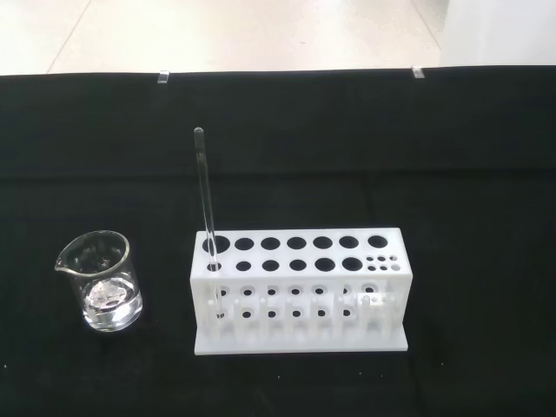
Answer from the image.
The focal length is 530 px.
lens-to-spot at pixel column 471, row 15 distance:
65.6 inches
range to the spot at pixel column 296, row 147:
34.2 inches
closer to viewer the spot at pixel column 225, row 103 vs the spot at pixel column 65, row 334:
the spot at pixel column 65, row 334
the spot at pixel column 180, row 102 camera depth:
38.4 inches
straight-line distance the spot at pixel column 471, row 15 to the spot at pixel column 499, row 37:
8.3 inches
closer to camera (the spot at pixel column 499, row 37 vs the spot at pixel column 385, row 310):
the spot at pixel column 385, row 310
